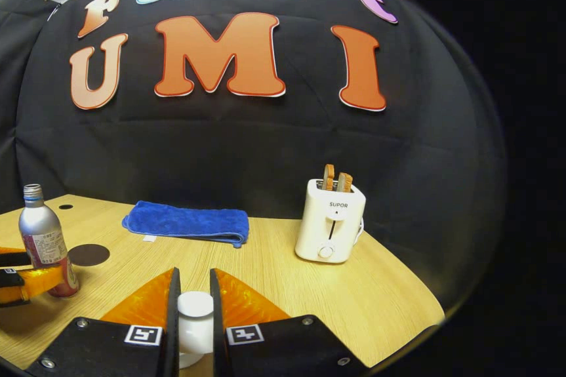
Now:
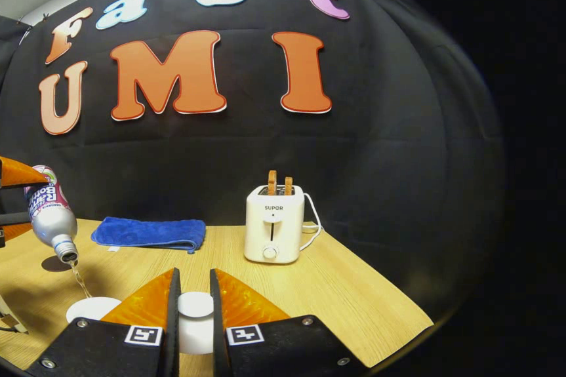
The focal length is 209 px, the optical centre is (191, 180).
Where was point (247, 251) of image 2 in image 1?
[301, 248]
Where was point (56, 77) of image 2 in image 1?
[91, 49]
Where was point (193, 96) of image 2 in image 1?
[250, 77]
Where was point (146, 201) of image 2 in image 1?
[186, 187]
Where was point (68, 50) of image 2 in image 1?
[104, 24]
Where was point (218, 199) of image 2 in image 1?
[264, 190]
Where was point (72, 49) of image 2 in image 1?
[109, 23]
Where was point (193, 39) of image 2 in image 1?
[249, 20]
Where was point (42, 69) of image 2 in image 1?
[74, 43]
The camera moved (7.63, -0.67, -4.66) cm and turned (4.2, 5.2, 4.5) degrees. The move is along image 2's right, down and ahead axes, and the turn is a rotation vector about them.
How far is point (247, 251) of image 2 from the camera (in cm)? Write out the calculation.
Same point in image 1: (301, 248)
Lens distortion: too large to triangulate
Estimated depth ≈ 40.0 cm
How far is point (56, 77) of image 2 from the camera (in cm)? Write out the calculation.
Same point in image 1: (91, 49)
Lens distortion: too large to triangulate
Estimated depth ≈ 61.2 cm
